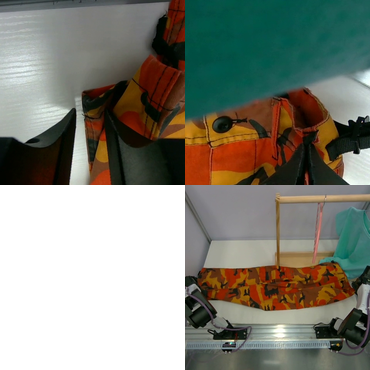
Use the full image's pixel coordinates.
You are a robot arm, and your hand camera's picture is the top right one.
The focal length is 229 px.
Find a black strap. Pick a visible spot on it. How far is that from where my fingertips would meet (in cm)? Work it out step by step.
Where the fingertips would meet: at (305, 149), depth ≈ 14.9 cm
Black strap: at (367, 134), depth ≈ 17.4 cm
Forward = object depth − fingertip depth = 17.4 − 14.9 = 2.5 cm
Right of the fingertips ≈ 4.7 cm
Down from the fingertips ≈ -0.9 cm
Straight-line distance = √(forward² + right² + down²) = √(2.5² + 4.7² + (-0.9)²) = 5.4 cm
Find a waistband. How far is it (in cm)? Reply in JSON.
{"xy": [309, 118], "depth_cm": 19.7}
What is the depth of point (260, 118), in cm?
23.0
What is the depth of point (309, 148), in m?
0.137
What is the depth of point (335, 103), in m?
0.240
